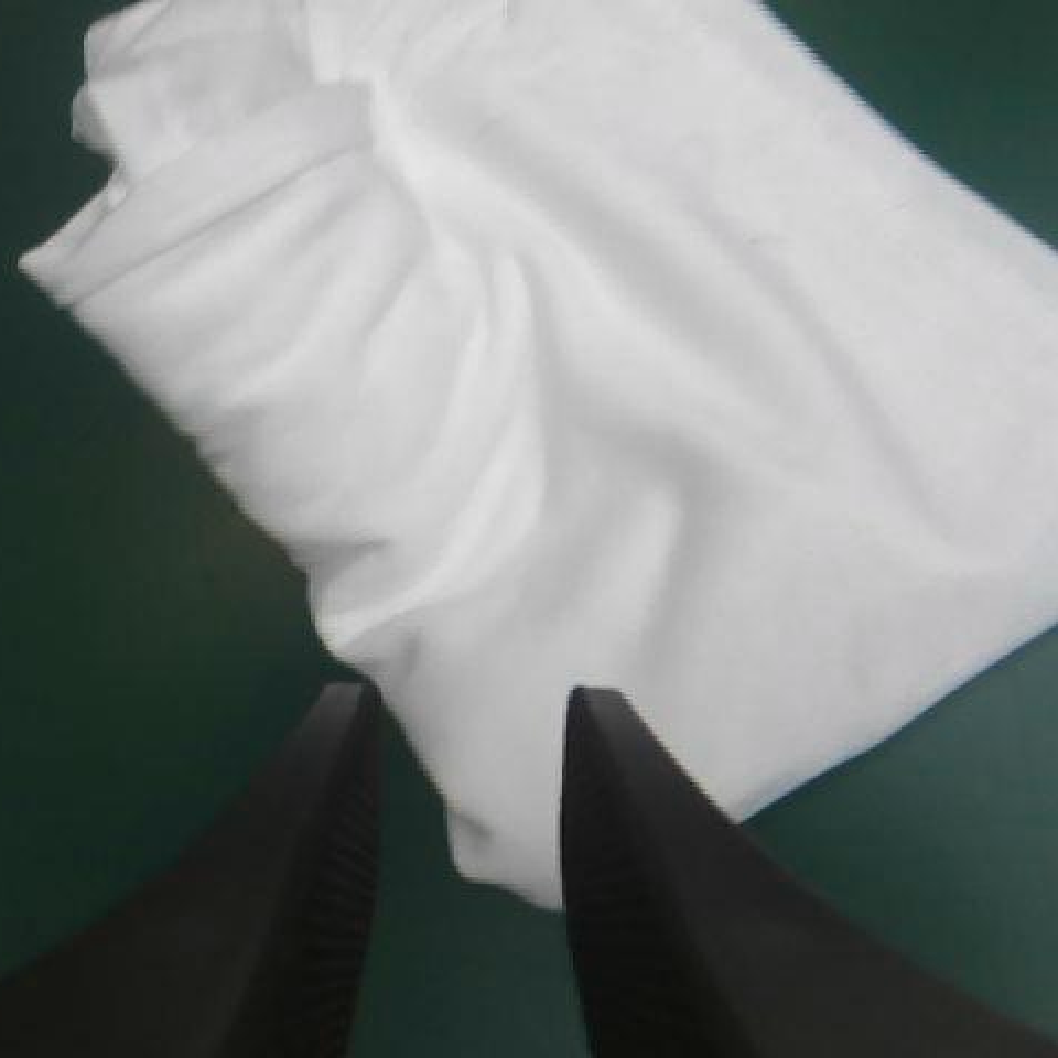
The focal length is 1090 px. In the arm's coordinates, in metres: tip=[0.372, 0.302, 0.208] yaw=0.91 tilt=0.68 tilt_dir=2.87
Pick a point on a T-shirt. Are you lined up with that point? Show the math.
T-shirt: at (638, 397)
Going straight down, the gripper lands at: (624, 769)
Error right in the picture ≈ 0.005 m
Error up in the picture ≈ 0.085 m
Picture right, in the arm's axes = (cos(yaw), sin(yaw)) = (cos(0.91), sin(0.91)) = (0.614, 0.790)
Picture up, in the arm's axes = (-sin(yaw), cos(yaw)) = (-0.790, 0.614)
Move = error right × picture right + error up × picture up = 0.005 × (0.614, 0.790) + 0.085 × (-0.790, 0.614) = (-0.064, 0.056) m
Goal = tip + move = (0.372, 0.302) + (-0.064, 0.056) = (0.308, 0.358) m
Distance to move = √((-0.064)² + 0.056²) = 0.085 m
Lined up (within 0.02 m)? 0.085 ≥ 0.02, so no
